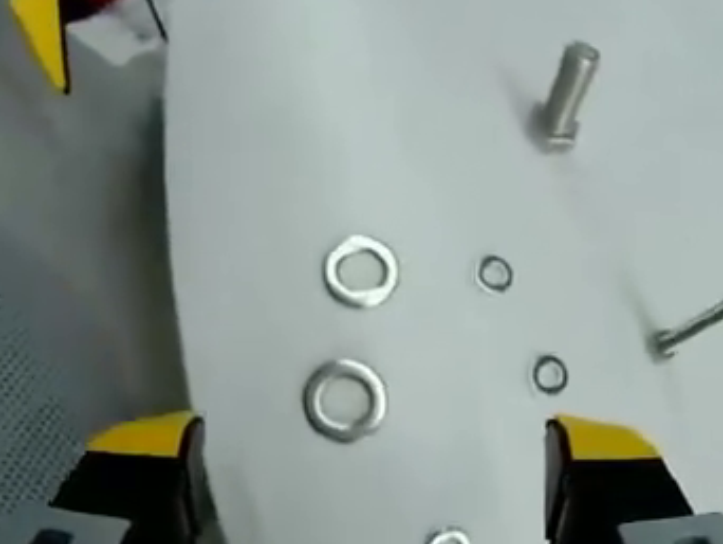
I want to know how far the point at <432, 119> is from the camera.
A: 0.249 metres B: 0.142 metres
A
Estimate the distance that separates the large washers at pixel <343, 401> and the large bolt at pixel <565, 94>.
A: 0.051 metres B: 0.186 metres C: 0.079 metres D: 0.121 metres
B
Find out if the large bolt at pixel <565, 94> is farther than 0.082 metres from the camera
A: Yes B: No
A
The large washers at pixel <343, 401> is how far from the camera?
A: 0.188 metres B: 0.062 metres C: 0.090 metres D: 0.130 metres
A
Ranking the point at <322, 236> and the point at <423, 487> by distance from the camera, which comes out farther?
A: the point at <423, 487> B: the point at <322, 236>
B
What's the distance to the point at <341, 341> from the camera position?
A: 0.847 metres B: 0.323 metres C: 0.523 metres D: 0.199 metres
D
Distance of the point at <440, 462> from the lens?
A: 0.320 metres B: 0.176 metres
B
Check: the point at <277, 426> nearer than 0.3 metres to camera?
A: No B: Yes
B
